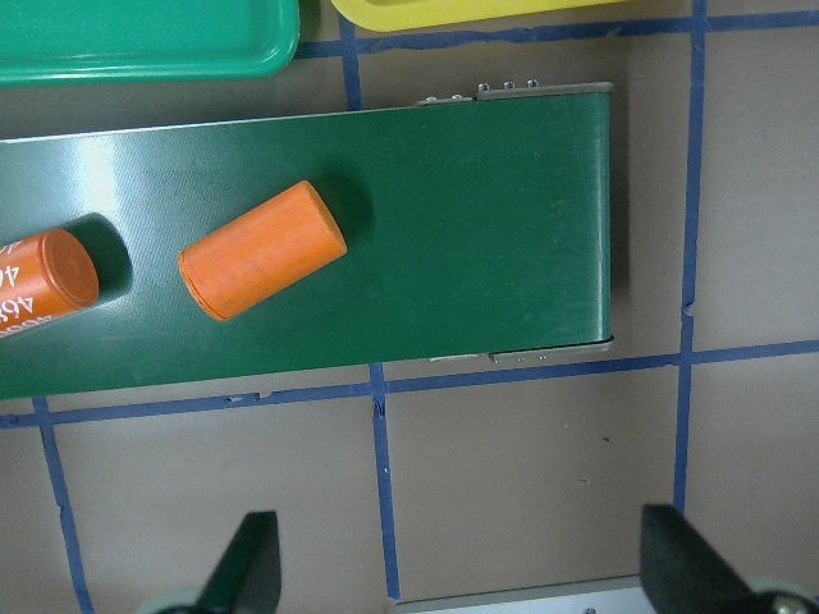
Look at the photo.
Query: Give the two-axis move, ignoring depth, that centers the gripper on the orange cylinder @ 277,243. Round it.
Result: 9 centimeters left, 7 centimeters up
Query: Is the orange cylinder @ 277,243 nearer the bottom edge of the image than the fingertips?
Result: No
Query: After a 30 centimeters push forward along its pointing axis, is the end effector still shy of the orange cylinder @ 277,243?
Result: No
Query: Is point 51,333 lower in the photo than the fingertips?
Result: No
